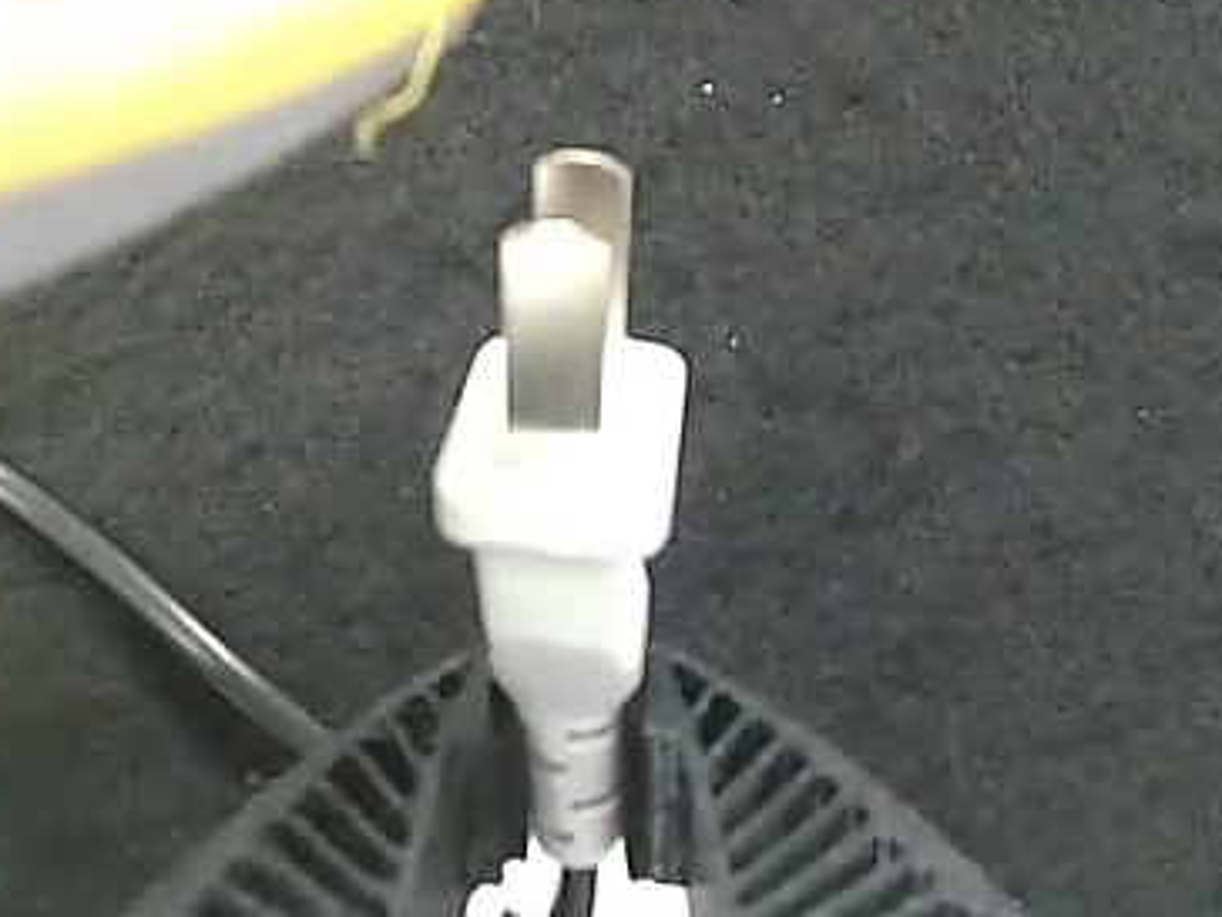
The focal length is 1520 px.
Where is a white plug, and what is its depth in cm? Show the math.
Position in the image: (555, 478)
Opposite edges: (435, 486), (670, 524)
Size in pixels = √((670 - 435)² + (524 - 486)²) = 238 px
Physical size ≈ 1.6 cm
Distance = focal length · physical size / size in pixels = 1520 · 1.6 / 238 = 10.2 cm
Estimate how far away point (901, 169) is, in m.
0.237
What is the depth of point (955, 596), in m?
0.210
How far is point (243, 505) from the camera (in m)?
0.194
